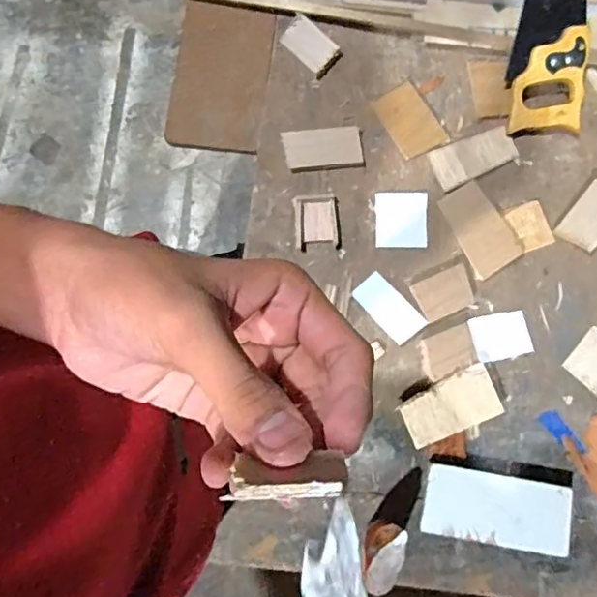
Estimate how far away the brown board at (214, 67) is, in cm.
76.9
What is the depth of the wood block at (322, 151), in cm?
73.7
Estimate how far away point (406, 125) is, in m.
0.740
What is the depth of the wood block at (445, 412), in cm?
66.2
